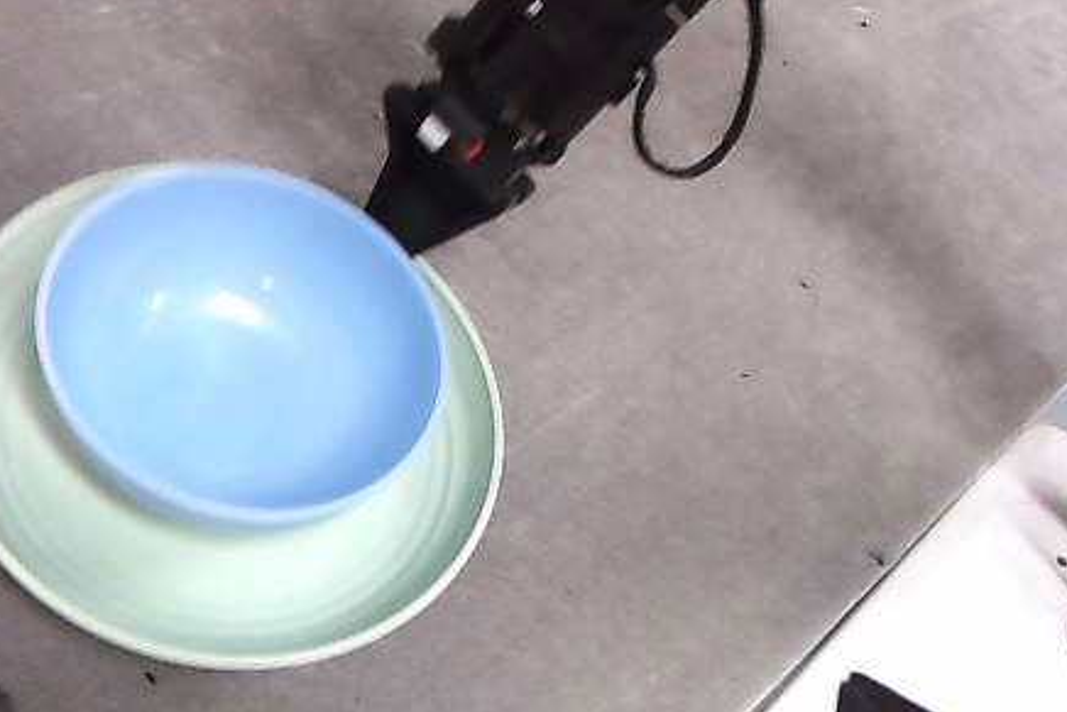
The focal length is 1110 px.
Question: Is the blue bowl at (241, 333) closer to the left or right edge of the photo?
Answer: left

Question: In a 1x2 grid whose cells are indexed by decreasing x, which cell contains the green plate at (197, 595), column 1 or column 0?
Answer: column 1

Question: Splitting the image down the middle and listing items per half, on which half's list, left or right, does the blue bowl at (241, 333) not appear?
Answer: right

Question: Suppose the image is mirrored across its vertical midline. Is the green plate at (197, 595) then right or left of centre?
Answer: right

